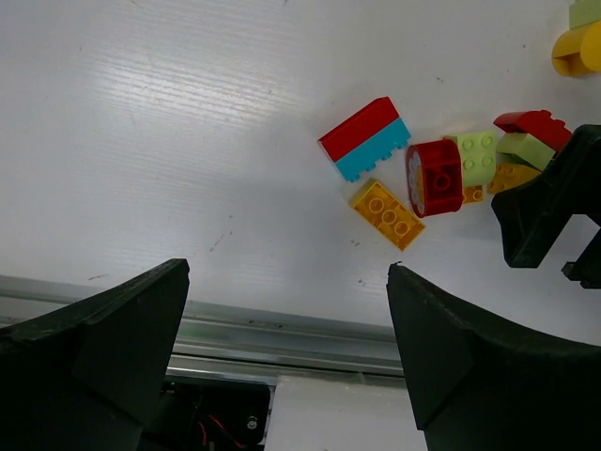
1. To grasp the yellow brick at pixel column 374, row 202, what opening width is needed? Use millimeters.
approx. 29mm
